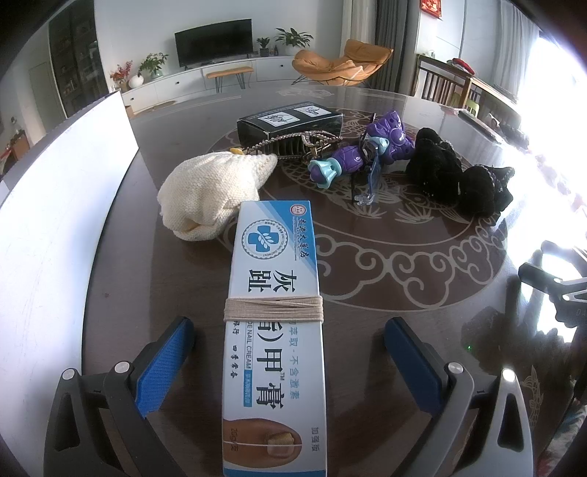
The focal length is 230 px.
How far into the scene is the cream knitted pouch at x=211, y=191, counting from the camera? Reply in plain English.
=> The distance from the camera to the cream knitted pouch at x=211, y=191 is 12.0 centimeters.
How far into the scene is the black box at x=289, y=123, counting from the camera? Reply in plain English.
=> The distance from the camera to the black box at x=289, y=123 is 18.7 centimeters.
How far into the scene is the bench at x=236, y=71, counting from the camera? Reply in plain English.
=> The distance from the camera to the bench at x=236, y=71 is 175.3 centimeters.
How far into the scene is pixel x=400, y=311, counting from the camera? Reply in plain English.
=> The distance from the camera to pixel x=400, y=311 is 11.8 centimeters.
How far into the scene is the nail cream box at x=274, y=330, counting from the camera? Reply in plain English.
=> The distance from the camera to the nail cream box at x=274, y=330 is 8.8 centimeters.
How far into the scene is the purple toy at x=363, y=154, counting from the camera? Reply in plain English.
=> The distance from the camera to the purple toy at x=363, y=154 is 16.6 centimeters.
